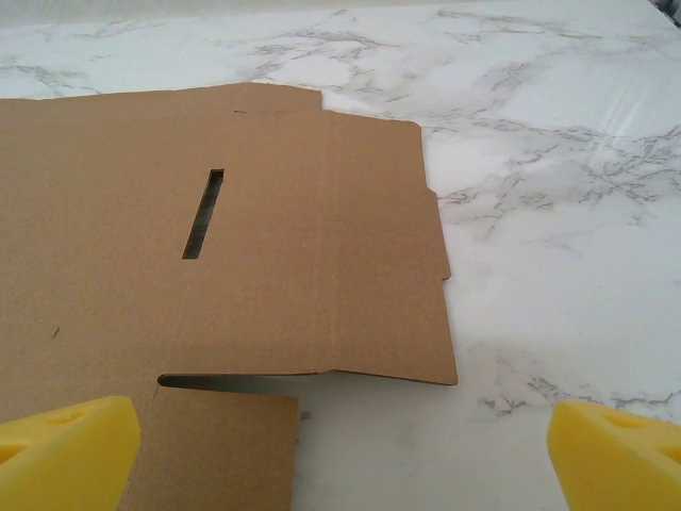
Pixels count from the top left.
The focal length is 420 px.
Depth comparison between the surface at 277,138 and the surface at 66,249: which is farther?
The surface at 277,138
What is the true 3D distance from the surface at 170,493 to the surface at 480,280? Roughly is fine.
0.14 m
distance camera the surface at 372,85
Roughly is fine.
0.28 m
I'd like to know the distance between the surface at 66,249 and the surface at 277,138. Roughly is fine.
0.11 m
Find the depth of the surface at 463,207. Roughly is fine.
0.21 m
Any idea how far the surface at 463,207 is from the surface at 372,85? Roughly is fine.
0.12 m
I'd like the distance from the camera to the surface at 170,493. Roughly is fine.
0.12 m
